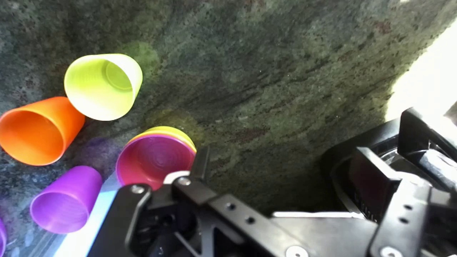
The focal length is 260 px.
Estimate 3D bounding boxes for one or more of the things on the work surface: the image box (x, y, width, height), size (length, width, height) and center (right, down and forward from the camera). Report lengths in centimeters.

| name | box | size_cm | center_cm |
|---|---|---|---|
| lime green cup | [64, 54, 78, 67] | [7.5, 7.4, 8.2] | [-15.1, -6.3, 33.9] |
| purple cup | [30, 166, 73, 68] | [7.5, 7.2, 8.5] | [-23.9, 10.2, 40.5] |

